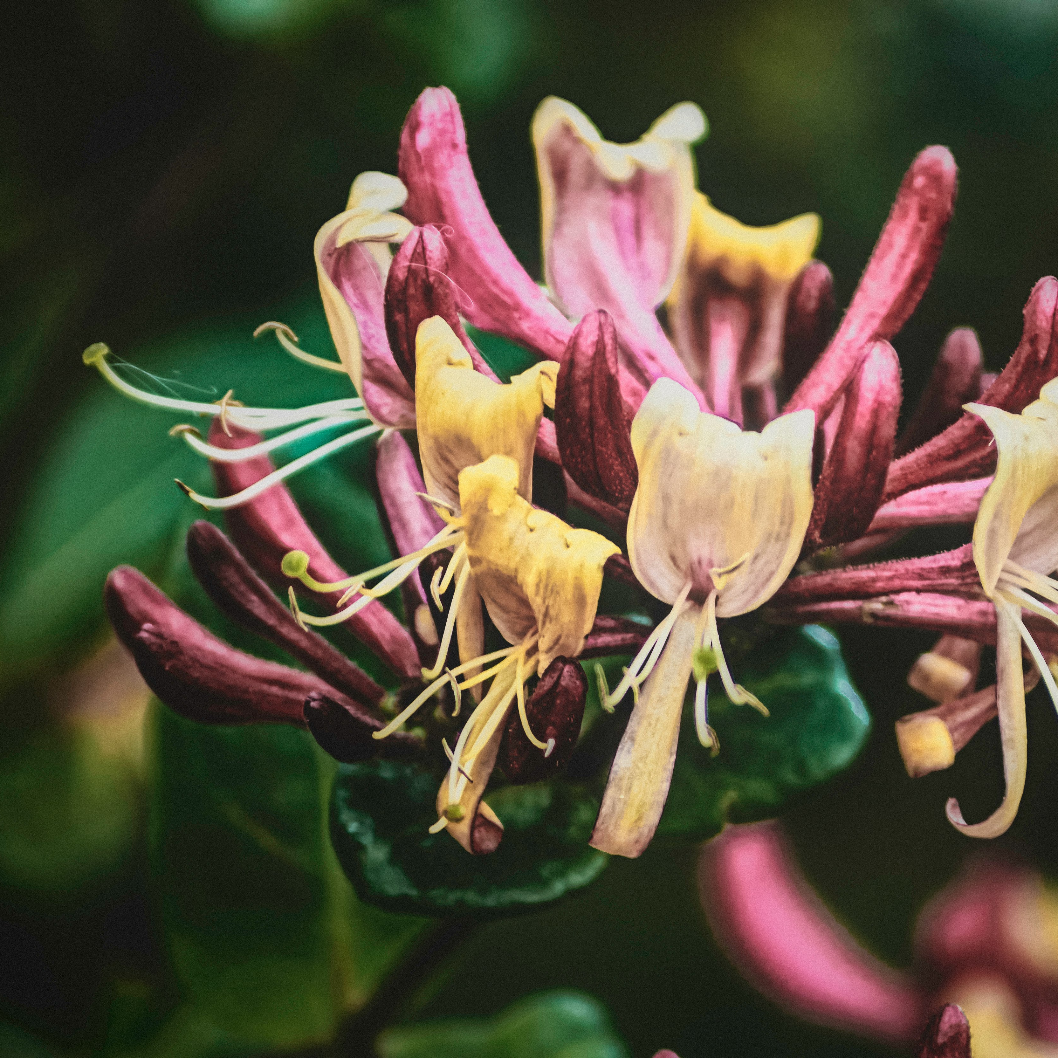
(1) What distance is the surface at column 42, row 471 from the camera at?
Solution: About 149 millimeters
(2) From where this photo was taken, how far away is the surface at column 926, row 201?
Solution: About 109 millimeters
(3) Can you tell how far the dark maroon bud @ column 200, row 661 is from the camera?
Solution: About 101 millimeters
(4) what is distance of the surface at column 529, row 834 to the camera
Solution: About 105 millimeters
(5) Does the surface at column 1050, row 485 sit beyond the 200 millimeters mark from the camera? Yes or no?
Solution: No
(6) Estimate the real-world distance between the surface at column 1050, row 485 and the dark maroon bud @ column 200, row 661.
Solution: About 51 millimeters
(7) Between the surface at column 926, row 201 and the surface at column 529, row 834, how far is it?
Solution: About 48 millimeters
